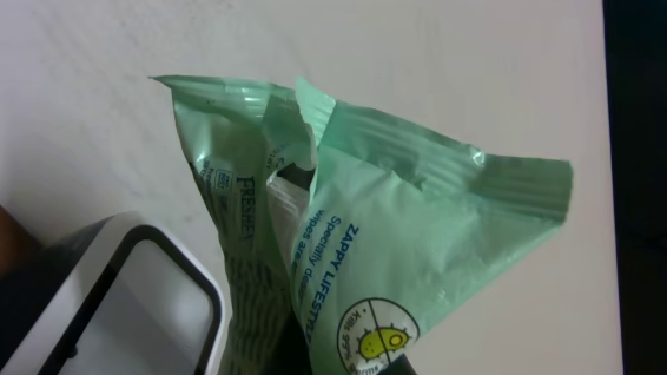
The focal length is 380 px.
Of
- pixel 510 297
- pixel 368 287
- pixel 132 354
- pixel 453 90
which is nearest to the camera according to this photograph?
pixel 368 287

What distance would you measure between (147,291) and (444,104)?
0.616ft

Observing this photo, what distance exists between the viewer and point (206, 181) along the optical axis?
8.8 centimetres

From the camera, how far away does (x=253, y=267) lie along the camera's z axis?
86 millimetres

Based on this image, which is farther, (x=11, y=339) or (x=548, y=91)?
(x=548, y=91)

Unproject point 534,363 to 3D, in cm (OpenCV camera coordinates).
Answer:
(19.4, 17.0, 36.6)

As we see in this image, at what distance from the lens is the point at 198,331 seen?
18.7 centimetres

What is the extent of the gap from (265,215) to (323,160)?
0.018 metres

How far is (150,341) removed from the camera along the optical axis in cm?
15.9

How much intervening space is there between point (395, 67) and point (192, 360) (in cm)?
18.4

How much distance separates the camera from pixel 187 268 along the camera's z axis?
0.622 feet

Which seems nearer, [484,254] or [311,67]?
[484,254]

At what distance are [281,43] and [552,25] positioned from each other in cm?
15.7

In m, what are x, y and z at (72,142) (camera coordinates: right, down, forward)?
(-0.138, -0.024, 0.200)

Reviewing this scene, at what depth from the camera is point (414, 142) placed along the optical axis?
7.9 centimetres

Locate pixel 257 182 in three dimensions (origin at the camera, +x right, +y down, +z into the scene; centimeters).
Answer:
(-1.7, -0.1, 8.5)

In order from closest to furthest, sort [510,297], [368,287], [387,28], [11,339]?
[368,287] < [11,339] < [387,28] < [510,297]

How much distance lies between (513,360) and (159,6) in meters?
0.396

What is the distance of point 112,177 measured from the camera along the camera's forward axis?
0.695ft

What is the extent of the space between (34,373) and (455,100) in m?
0.229

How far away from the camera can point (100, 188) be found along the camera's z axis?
0.699 ft

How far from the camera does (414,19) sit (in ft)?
0.676

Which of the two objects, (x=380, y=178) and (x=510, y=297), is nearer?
(x=380, y=178)
